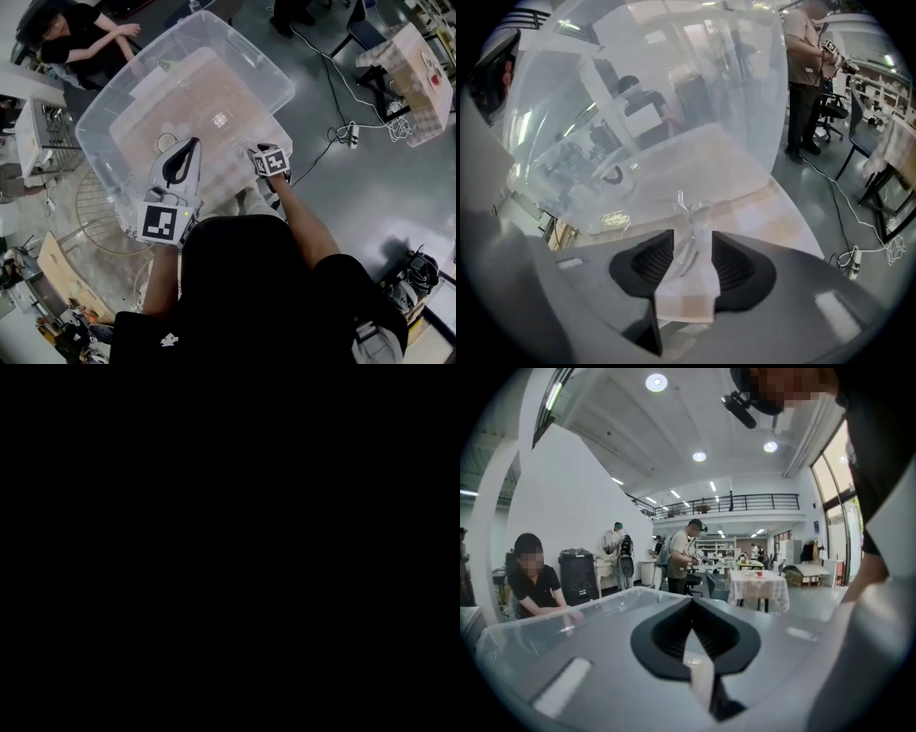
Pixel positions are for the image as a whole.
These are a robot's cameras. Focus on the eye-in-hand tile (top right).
The spot at pixel 790,158 and the spot at pixel 785,217: which of them is farther from the lens?
the spot at pixel 790,158

Would you say the spot at pixel 782,155 or the spot at pixel 744,225 is farther from the camera?
the spot at pixel 782,155

In this picture, how far from the camera is the spot at pixel 771,232, in centimetres? Round it. Don't use digits.
thirteen centimetres

If I drew a straight line from the spot at pixel 785,217 to the spot at pixel 790,158, how long would it be, in centimetres? Round it. Don't use digits.
one hundred forty-four centimetres

Estimate how far from the lens the spot at pixel 747,231 is. (Unit: centimetres) Round it. Don't use digits.
fifteen centimetres

What's the z-distance of the spot at pixel 781,217 from the camera, in centimetres? Round it. Don't use digits.
fourteen centimetres

